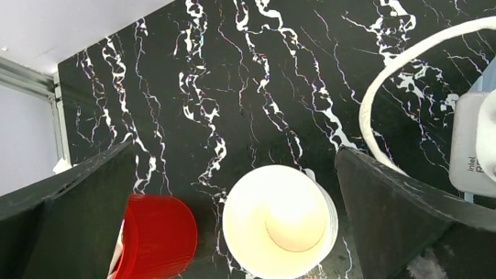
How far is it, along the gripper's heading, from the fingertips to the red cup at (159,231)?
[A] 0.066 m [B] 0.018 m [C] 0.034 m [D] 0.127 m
A
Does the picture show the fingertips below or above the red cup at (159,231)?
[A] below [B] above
B
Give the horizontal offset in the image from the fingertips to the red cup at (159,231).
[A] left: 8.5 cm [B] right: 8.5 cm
A
